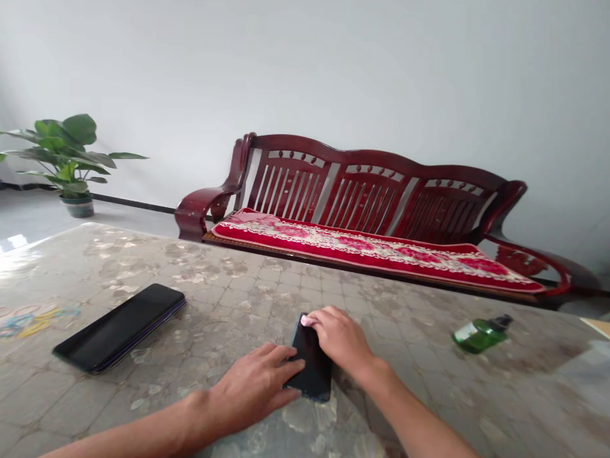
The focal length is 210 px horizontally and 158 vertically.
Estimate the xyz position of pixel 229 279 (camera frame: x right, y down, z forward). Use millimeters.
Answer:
(-187, 166, 491)

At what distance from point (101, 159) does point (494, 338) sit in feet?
6.160

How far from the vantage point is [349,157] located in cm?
125.5

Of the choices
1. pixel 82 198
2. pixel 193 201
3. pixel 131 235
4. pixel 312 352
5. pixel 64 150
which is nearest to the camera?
pixel 312 352

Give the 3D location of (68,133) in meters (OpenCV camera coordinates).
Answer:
(-1.422, -0.764, 1.062)

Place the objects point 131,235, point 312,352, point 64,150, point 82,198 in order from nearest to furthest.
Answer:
1. point 312,352
2. point 131,235
3. point 64,150
4. point 82,198

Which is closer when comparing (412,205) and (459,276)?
(459,276)

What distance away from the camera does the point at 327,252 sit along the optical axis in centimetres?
95.3

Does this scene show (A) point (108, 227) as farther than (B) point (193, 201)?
No

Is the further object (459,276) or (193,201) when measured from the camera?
(459,276)

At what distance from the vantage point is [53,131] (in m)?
1.018

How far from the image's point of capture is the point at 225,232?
910 millimetres

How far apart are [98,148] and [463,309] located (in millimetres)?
2319

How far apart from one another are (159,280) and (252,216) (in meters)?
0.833

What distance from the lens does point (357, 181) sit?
4.363 feet

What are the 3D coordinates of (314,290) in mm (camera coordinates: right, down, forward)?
(21, 207, 534)

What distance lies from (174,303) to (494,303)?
34.63 inches

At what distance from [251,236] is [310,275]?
0.449 meters

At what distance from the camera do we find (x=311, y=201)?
133.2 cm

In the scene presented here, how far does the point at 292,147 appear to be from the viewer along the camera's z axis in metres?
1.217

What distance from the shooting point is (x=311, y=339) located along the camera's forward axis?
0.412 m

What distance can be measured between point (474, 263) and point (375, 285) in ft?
3.466

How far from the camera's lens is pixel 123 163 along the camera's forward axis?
129.5 cm
